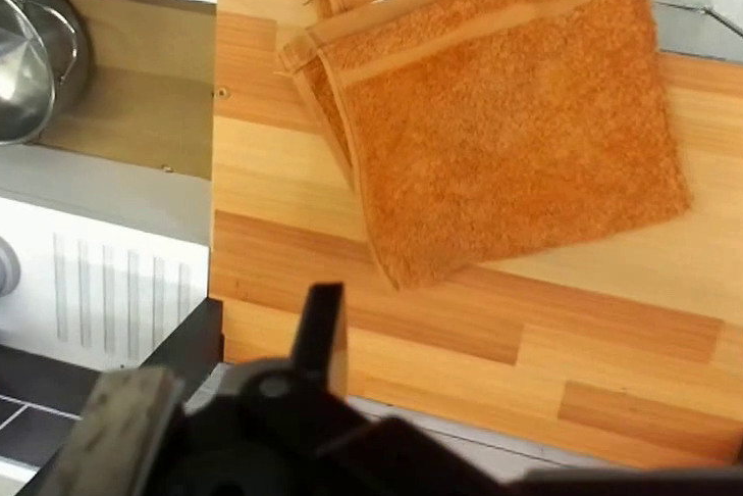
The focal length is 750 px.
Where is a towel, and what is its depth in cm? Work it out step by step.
Pixel: (477, 82)
Edges: (323, 132), (656, 41)
Size in pixels = √((656 - 323)² + (132 - 41)²) = 345 px
Physical size ≈ 17.9 cm
Distance from the camera = focal length × physical size / size in pixels = 750 × 17.9 / 345 = 38.9 cm
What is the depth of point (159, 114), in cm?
55.8
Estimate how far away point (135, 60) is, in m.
0.544
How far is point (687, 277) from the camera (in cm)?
40.7
